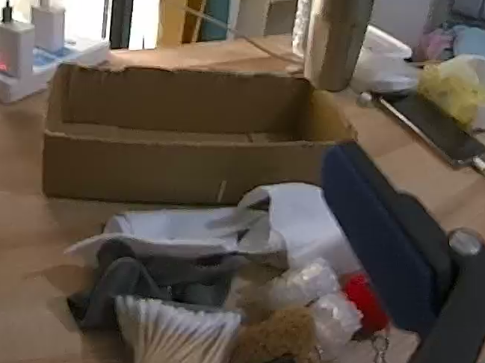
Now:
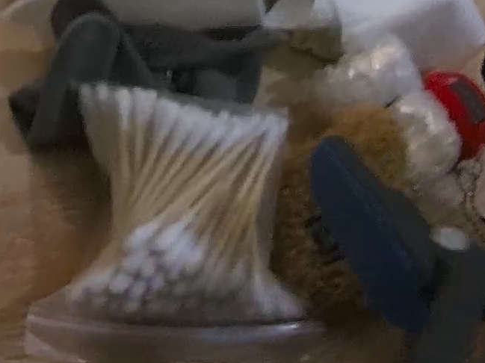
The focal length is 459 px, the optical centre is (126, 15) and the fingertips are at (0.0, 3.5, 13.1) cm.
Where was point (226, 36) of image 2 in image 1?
[208, 263]
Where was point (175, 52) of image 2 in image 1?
[175, 276]
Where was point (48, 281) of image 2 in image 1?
out of view
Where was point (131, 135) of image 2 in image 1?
[145, 325]
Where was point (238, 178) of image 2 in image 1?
[207, 348]
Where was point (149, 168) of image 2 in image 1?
[155, 342]
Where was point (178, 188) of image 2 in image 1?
[172, 353]
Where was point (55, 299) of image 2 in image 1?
out of view
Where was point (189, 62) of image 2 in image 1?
[183, 281]
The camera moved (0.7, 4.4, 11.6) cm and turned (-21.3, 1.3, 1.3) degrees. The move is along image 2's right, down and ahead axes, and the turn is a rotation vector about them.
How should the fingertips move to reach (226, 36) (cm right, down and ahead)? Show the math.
Match in image 1: (208, 263)
Lens distortion: too large to triangulate
Depth by eye ≈ 18.6 cm
Right of the camera = (x - centre x) * depth / focal length = (226 - 126) * 18.6 / 459 = 4.1 cm
Down from the camera = (y - centre y) * depth / focal length = (36 - 15) * 18.6 / 459 = 0.9 cm
From the fingertips = (right, down, depth) - fingertips = (4.1, 0.9, 18.6) - (0.0, 3.5, 13.1) = (4.1, -2.6, 5.5) cm
Would closing now pinch that exact spot? no
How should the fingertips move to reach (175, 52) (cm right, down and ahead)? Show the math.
Match in image 1: (175, 276)
Lens distortion: too large to triangulate
Depth by eye ≈ 17.4 cm
Right of the camera = (x - centre x) * depth / focal length = (175 - 126) * 17.4 / 459 = 1.9 cm
Down from the camera = (y - centre y) * depth / focal length = (52 - 15) * 17.4 / 459 = 1.4 cm
From the fingertips = (right, down, depth) - fingertips = (1.9, 1.4, 17.4) - (0.0, 3.5, 13.1) = (1.9, -2.1, 4.3) cm
Would closing now pinch that exact spot? no
